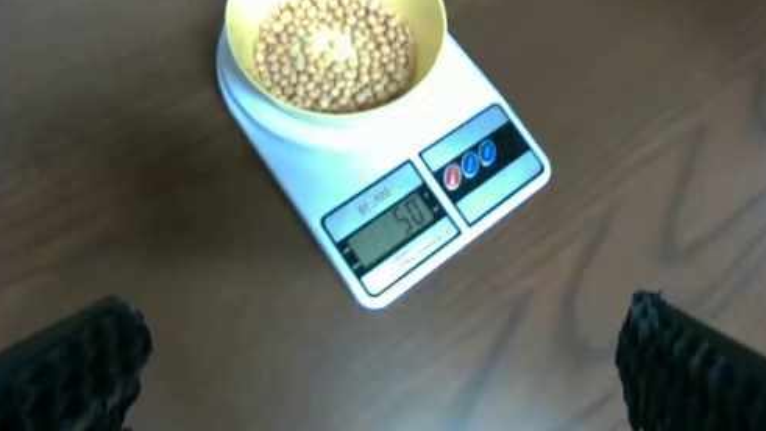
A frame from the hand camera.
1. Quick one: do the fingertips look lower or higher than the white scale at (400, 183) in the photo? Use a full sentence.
In the photo, the fingertips appear lower than the white scale at (400, 183).
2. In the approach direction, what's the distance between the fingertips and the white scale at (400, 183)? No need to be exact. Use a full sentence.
The forward distance from the fingertips along the gripper's axis to the white scale at (400, 183) is 20 cm.
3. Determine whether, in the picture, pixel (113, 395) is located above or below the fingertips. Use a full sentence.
In the picture, pixel (113, 395) is below the fingertips.
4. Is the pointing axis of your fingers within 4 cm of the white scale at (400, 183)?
No
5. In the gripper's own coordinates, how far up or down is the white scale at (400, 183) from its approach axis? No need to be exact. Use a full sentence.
The gripper's vertical error to the white scale at (400, 183), expressed in its own frame, is 8 cm down.
